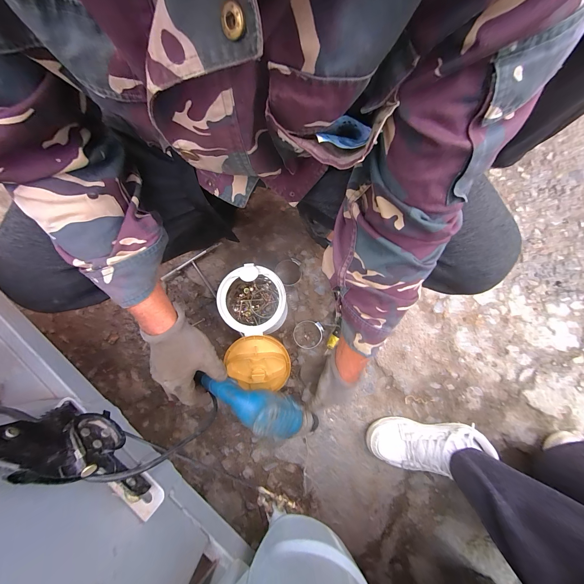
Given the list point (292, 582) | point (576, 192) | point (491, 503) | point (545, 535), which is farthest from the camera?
point (576, 192)

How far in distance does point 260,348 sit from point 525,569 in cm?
46.4

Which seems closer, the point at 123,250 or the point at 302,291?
the point at 123,250

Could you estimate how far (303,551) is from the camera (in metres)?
0.211

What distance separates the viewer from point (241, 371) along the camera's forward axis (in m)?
0.494

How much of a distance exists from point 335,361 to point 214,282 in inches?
14.94

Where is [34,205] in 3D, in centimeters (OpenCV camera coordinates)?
(-26.6, -9.0, 26.1)

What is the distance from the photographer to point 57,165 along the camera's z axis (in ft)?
0.829

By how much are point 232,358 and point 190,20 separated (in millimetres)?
448

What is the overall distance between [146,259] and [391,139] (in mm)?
288

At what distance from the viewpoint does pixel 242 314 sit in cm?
61.5

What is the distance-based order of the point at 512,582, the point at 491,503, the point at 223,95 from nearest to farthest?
the point at 223,95 → the point at 491,503 → the point at 512,582

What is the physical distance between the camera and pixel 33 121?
0.706ft

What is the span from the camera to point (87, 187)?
27.4cm

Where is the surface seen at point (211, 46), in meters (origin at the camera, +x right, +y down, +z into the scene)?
(-0.043, -0.130, 0.135)

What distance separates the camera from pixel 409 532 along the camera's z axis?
52.9 centimetres

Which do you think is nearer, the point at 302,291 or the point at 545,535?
the point at 545,535

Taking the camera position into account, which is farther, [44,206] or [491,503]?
[491,503]

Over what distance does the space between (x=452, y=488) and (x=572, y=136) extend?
98.2 centimetres

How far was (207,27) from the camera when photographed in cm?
13.0

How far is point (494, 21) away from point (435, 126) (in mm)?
54

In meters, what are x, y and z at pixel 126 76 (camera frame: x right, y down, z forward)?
(-0.118, -0.154, 0.181)

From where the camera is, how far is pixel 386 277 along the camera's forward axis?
0.308m
